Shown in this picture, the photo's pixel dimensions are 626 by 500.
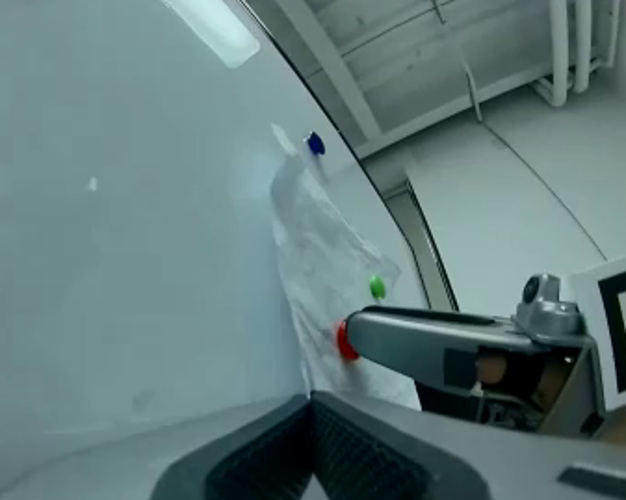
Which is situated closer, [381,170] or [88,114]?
[88,114]

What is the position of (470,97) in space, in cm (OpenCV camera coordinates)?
(101.6, -98.5, 154.4)

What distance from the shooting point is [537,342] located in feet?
0.383

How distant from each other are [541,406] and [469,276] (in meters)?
1.434

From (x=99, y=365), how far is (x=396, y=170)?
203.0cm

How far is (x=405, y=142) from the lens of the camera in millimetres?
1904

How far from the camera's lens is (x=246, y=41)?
259 millimetres

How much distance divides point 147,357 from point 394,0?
1771mm

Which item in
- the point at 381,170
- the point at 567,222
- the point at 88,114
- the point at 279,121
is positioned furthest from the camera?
the point at 381,170

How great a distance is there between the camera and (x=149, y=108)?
4.48 inches

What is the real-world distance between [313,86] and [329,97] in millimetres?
128

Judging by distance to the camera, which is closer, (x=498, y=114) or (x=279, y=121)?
(x=279, y=121)

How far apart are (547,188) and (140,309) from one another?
1835mm

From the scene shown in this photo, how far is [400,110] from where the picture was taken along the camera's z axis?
1714 millimetres

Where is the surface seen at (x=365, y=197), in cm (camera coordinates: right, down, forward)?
(9.0, -9.0, 47.6)

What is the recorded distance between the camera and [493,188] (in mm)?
1451

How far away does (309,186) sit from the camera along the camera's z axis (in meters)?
0.225

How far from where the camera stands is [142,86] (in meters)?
0.113

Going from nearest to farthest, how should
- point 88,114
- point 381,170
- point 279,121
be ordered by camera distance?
point 88,114, point 279,121, point 381,170

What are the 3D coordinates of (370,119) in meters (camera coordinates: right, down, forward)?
(0.353, -0.800, 1.615)

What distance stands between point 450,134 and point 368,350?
2.005 m

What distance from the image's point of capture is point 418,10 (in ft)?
3.897

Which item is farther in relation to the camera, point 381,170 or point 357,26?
point 381,170
